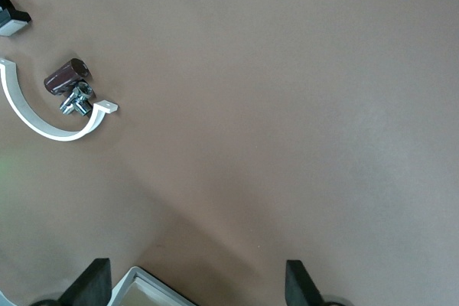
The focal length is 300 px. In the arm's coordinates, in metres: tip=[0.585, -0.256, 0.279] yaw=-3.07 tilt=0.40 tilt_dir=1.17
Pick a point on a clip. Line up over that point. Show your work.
Clip: at (40, 122)
Going straight down, the gripper lands at: (247, 122)
Offset right in the picture ≈ -0.337 m
Offset up in the picture ≈ -0.011 m
Picture right, in the arm's axes = (cos(yaw), sin(yaw)) = (cos(-3.07), sin(-3.07)) = (-0.997, -0.072)
Picture up, in the arm's axes = (-sin(yaw), cos(yaw)) = (0.072, -0.997)
Move = offset right · picture right + offset up · picture up = -0.337 · (-0.997, -0.072) + (-0.011) · (0.072, -0.997) = (0.335, 0.035) m
Target = tip + move = (0.585, -0.256) + (0.335, 0.035) = (0.920, -0.221) m
Distance to move = √(0.335² + 0.035²) = 0.337 m
Already lined up (within 0.02 m)? 0.337 ≥ 0.02, so no
